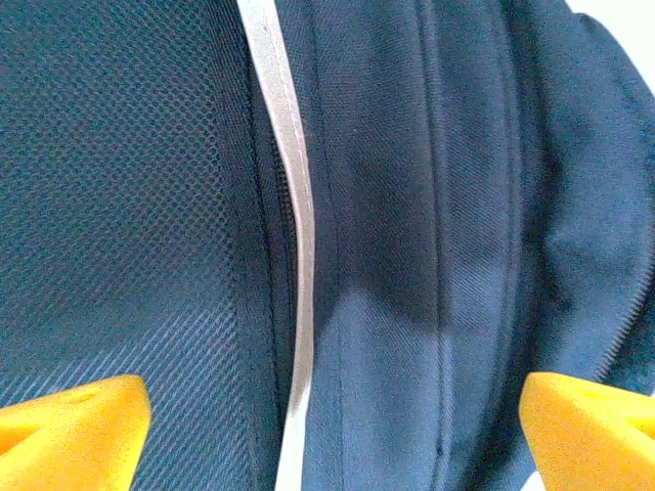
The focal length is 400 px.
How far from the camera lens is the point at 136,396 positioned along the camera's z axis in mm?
89

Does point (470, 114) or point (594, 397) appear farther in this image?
point (470, 114)

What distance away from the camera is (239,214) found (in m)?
0.101

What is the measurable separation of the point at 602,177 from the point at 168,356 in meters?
0.131

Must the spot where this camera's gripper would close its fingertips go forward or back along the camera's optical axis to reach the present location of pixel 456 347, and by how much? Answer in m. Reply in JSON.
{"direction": "forward", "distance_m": 0.026}

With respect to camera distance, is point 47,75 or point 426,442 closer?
point 47,75

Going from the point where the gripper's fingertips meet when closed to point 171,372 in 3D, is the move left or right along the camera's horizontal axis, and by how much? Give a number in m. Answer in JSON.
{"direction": "left", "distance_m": 0.040}

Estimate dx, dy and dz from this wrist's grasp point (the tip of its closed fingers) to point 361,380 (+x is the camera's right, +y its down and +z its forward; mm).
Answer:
(8, 5, 24)

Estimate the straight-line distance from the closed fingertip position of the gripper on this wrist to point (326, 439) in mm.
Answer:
31

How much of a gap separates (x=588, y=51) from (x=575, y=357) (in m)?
0.092

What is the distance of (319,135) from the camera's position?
10.8 cm

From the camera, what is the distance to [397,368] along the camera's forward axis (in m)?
0.119

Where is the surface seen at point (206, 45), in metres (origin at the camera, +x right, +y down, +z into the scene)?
(-0.030, -0.049, 0.097)

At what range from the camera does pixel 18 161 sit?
0.090 metres

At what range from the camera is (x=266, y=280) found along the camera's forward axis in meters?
0.106

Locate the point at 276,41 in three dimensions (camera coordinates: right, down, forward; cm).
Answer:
(-1.3, -5.0, 9.8)

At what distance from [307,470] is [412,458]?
0.110 ft

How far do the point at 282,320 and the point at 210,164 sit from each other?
0.145ft

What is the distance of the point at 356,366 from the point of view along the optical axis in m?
0.117

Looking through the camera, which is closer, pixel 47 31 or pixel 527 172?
pixel 47 31

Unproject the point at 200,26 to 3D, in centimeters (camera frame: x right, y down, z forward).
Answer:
(-3.1, -5.3, 9.7)

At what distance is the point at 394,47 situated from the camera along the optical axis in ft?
0.361

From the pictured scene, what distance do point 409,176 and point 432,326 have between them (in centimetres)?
4.4

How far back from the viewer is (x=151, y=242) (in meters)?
0.097

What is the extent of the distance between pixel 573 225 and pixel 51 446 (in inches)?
5.33
